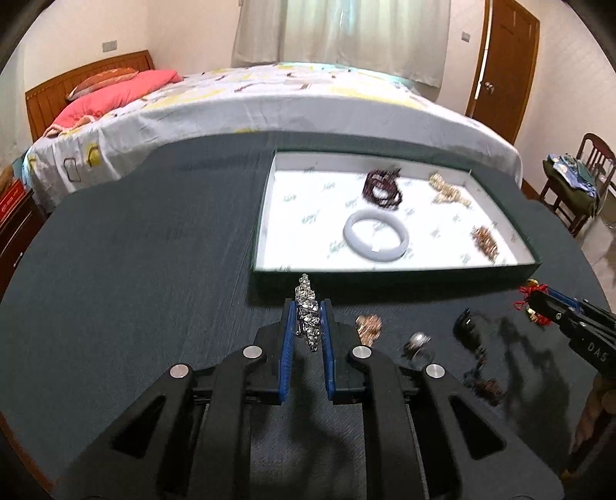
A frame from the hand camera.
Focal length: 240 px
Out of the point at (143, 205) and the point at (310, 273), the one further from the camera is the point at (143, 205).
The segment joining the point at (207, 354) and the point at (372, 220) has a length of 212 mm.
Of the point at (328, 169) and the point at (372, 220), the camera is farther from the point at (328, 169).
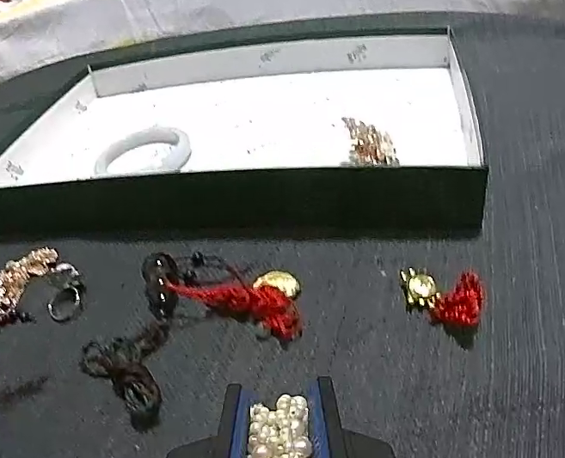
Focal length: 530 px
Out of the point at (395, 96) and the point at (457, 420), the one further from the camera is the point at (395, 96).
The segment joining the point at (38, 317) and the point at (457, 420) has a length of 203 mm.
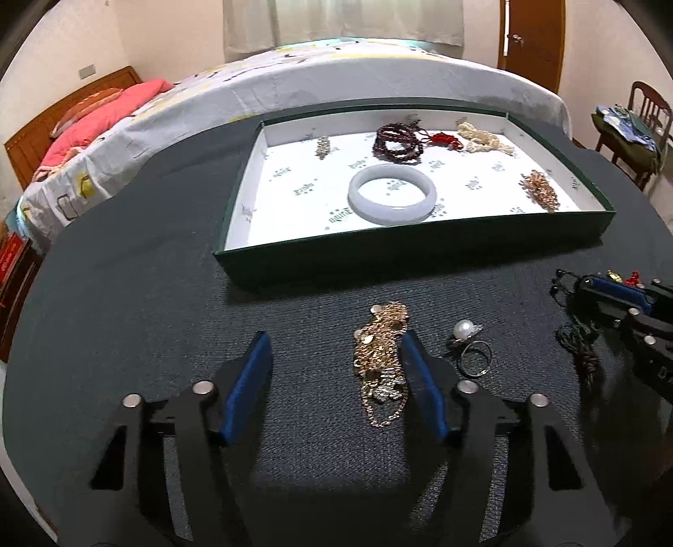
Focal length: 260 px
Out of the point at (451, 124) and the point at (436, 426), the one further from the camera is the point at (451, 124).
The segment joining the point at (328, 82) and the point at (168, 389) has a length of 529 mm.
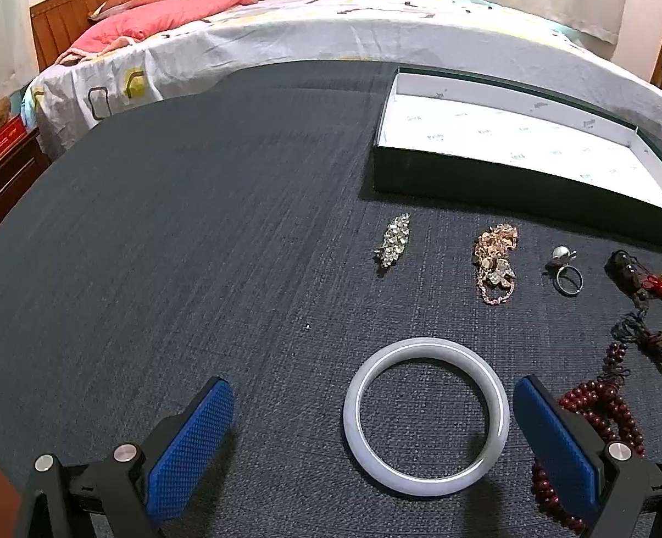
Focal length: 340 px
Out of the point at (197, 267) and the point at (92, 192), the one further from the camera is the point at (92, 192).
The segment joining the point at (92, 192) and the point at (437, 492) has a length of 361 mm.
